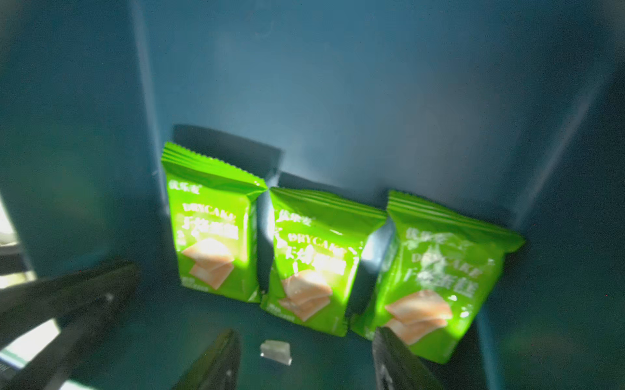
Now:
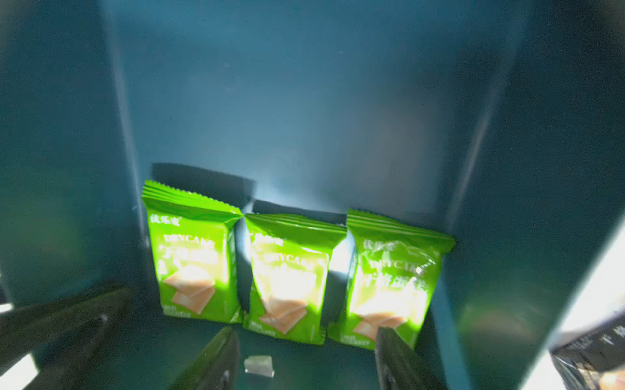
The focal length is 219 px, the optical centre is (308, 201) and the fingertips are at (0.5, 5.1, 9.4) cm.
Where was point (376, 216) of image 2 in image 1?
[424, 201]
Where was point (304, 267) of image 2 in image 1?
[332, 252]
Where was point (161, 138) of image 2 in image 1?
[183, 97]
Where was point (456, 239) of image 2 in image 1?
[525, 238]
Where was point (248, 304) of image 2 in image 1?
[267, 285]
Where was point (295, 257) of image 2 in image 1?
[323, 240]
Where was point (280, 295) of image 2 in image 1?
[303, 279]
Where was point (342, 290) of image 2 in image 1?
[372, 281]
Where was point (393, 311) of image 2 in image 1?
[431, 313]
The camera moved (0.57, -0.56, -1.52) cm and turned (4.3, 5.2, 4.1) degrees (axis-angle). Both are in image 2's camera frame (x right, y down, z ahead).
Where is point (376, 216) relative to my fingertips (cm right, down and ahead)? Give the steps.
Match in image 1: (424, 201)
Lens distortion: small
Corrected for the turn = (424, 201) rotated by (-4.3, -5.2, -4.1) degrees = (400, 210)
Shift in x = 400 − 376 = 24 px
Pixels from centre = 400 − 308 = 92 px
Depth = (focal length × move right − pixels from centre × move ahead) / shift = (219 × 0.57 − 92 × (-1.52)) / 24 = (124.83 − (-139.84)) / 24 = 264.67 / 24 = 11.0 cm
Right of the camera = (x − centre x) × depth / focal length = (376 − 308) × 11.0 / 219 = 3.4 cm
Down from the camera = (y − centre y) × depth / focal length = (216 − 201) × 11.0 / 219 = 0.8 cm
Offset = (right, down, depth) − fingertips = (3.4, 0.8, 11.0) − (0.5, 5.1, 9.4) = (2.9, -4.3, 1.6) cm
Would the fingertips close on that exact spot? no
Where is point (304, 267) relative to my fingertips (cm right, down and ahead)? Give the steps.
Match in image 1: (332, 252)
Lens distortion: small
Corrected for the turn = (332, 252) rotated by (-4.3, -5.2, -4.1) degrees = (317, 268)
Shift in x = 317 − 304 = 13 px
Pixels from centre = 317 − 308 = 9 px
Depth = (focal length × move right − pixels from centre × move ahead) / shift = (219 × 0.57 − 9 × (-1.52)) / 13 = (124.83 − (-13.68)) / 13 = 138.51 / 13 = 10.7 cm
Right of the camera ≈ -0.2 cm
Down from the camera ≈ 3.0 cm
Offset = (right, down, depth) − fingertips = (-0.2, 3.0, 10.7) − (0.5, 5.1, 9.4) = (-0.7, -2.1, 1.3) cm
Would the fingertips close on that exact spot? no
